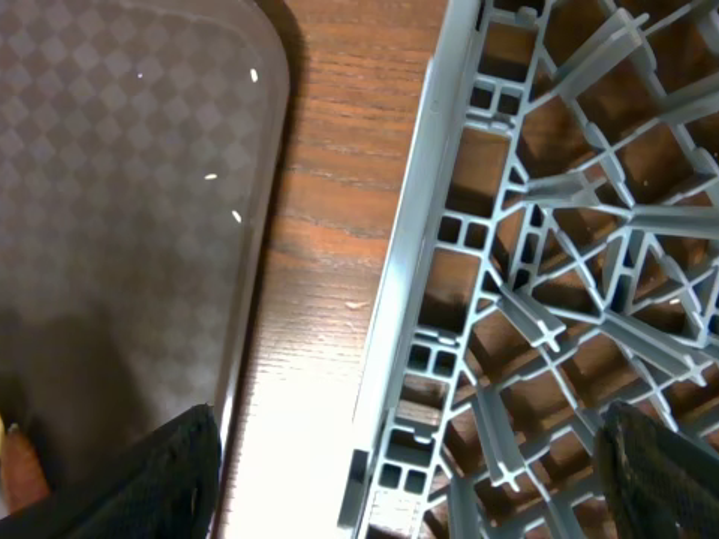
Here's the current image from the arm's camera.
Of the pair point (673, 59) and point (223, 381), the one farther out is point (223, 381).
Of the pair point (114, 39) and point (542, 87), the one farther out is point (114, 39).
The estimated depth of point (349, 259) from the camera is 27 centimeters.
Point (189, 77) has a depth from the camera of 26 centimeters.
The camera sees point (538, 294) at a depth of 24 centimeters.
